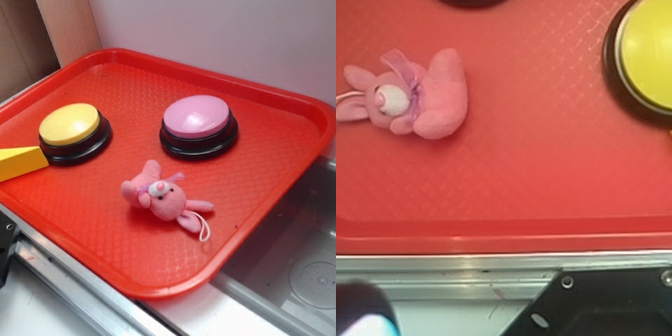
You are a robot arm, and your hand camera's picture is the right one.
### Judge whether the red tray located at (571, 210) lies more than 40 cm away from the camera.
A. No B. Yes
A. No

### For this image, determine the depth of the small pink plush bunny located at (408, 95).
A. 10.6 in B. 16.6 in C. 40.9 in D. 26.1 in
A. 10.6 in

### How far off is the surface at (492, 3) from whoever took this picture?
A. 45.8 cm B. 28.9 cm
B. 28.9 cm

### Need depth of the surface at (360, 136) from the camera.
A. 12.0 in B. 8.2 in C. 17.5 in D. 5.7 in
A. 12.0 in

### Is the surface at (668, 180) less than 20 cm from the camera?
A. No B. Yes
A. No

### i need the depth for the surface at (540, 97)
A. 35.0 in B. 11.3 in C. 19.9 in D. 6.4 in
B. 11.3 in

